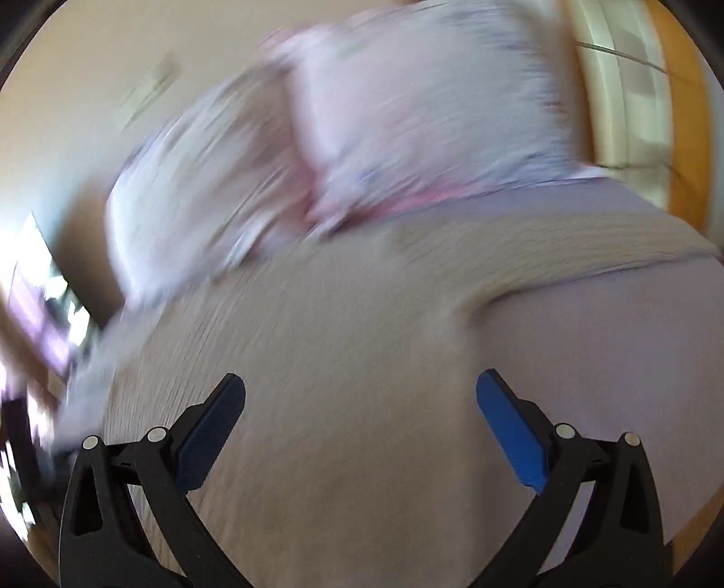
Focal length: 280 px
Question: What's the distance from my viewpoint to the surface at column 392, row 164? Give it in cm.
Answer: 34.7

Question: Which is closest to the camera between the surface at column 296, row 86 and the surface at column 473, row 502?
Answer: surface at column 473, row 502

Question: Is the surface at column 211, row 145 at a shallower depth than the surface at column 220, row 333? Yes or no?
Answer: no

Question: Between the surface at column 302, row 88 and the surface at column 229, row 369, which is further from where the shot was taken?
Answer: surface at column 302, row 88

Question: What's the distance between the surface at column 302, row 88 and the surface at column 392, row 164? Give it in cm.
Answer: 21.3

